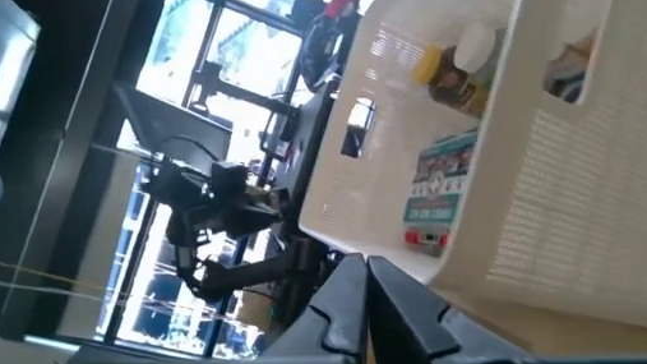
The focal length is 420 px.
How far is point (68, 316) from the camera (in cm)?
334.0
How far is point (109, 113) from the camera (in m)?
3.398
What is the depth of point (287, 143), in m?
1.560
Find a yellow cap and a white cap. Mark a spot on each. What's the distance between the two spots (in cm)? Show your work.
Yellow cap: at (424, 70), depth ≈ 50.3 cm
White cap: at (479, 40), depth ≈ 43.6 cm
Difference across the image ≈ 4.5 cm
Depth difference = 50.3 − 43.6 = 6.7 cm
Straight-line distance = √(difference across the image² + depth difference²) = √(4.5² + 6.7²) = 8.1 cm
